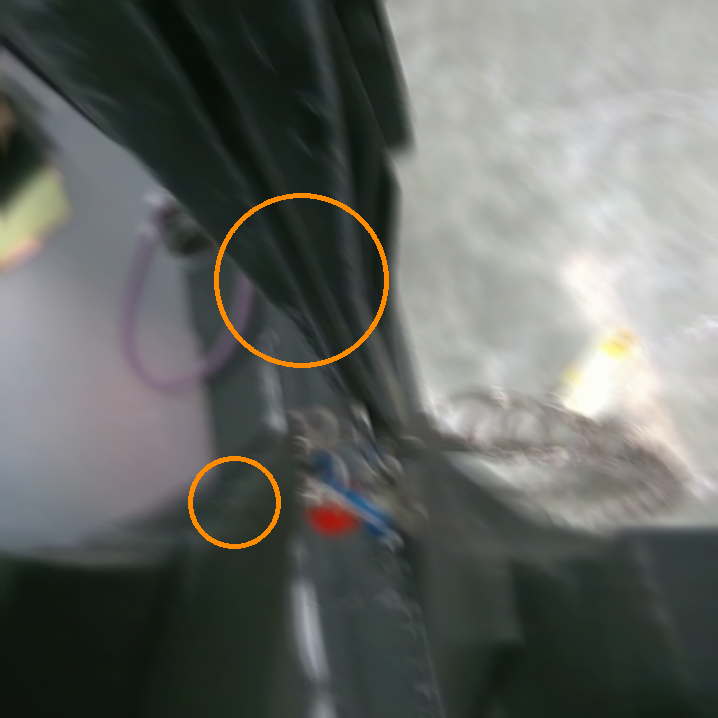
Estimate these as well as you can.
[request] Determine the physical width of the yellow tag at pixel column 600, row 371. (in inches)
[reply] Approximately 1.0 in.
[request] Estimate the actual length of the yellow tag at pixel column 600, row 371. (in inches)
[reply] Roughly 2.3 in.
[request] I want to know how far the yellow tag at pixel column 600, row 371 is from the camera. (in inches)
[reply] Around 13.6 in.
